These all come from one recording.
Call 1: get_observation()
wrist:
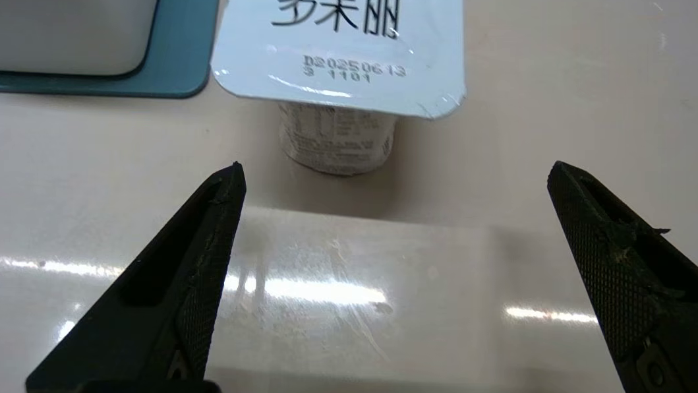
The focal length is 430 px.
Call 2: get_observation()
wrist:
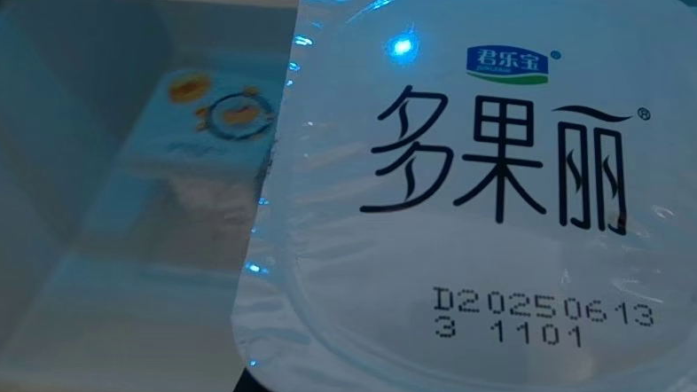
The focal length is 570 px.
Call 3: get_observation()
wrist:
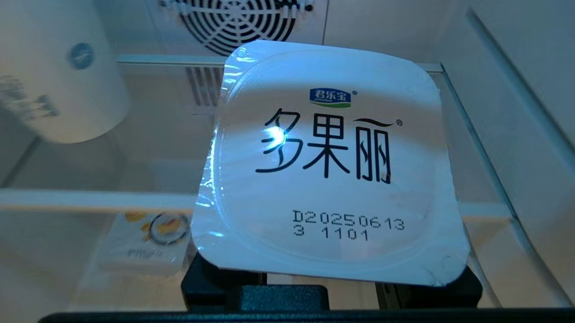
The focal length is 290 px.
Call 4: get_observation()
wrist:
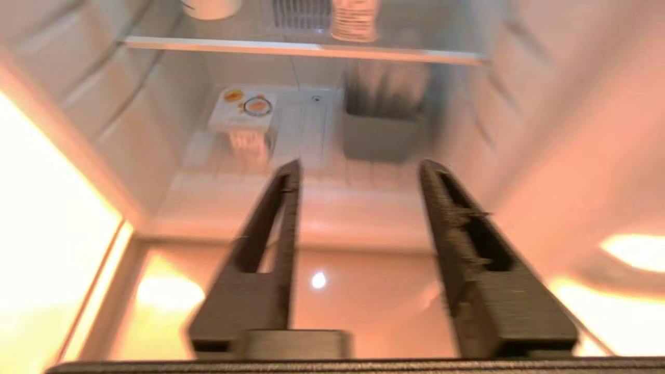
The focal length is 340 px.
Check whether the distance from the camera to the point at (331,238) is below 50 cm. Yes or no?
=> Yes.
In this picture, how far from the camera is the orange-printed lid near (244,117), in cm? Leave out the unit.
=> 37.6
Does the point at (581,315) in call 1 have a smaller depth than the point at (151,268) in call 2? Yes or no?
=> Yes.
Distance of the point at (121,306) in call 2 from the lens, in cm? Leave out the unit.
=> 29.9
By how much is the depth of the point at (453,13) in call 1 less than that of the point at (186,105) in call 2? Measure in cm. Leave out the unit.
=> 16.8
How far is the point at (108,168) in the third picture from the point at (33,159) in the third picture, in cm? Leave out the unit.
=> 10.4
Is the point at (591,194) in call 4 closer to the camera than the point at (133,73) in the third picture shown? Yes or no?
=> Yes.
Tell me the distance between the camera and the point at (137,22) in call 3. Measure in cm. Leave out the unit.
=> 32.6
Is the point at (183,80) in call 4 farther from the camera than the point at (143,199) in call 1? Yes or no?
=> Yes.
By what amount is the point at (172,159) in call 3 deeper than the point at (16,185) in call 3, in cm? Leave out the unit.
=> 16.6
